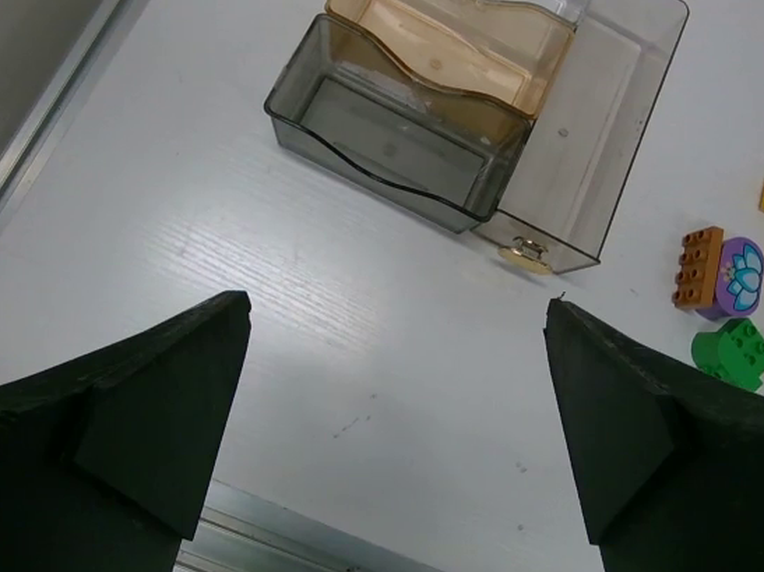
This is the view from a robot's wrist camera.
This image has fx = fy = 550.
How wide is the orange brick at <700, 260> from the gripper's point of view, in metres?
Answer:
approx. 0.031 metres
longest dimension the orange brick at <700, 260>
Report lengths in metres.
Answer:
approx. 0.064 metres
How far does the camera sit from the orange brick at <700, 260>, in metres?
Answer:
approx. 0.419 metres
